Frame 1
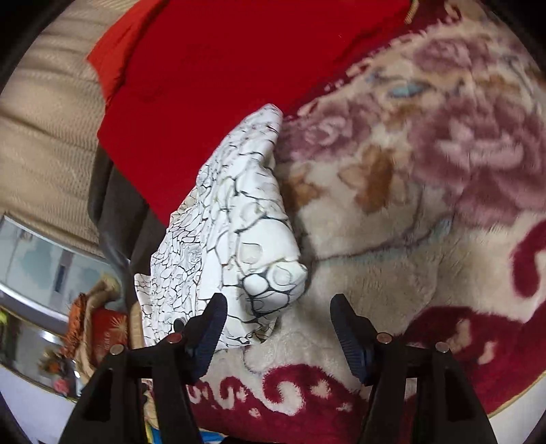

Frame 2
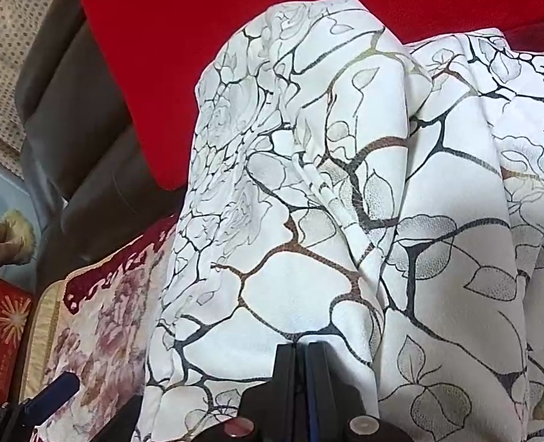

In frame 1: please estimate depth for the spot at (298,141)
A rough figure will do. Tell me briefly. Approximately 0.22 m.
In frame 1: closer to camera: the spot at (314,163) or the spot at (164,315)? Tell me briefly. Should be the spot at (314,163).
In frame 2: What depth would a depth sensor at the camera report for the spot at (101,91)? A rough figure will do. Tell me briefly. Its depth is about 0.57 m.
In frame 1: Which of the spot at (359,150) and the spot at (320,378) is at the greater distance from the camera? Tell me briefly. The farther one is the spot at (359,150).
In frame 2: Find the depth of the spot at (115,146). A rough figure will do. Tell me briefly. It's about 0.60 m away.
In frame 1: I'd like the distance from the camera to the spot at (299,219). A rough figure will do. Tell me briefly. It's 0.17 m away.
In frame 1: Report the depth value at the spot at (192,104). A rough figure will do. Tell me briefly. That's 0.39 m.
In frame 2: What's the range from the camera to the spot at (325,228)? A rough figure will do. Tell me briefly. It's about 0.13 m away.
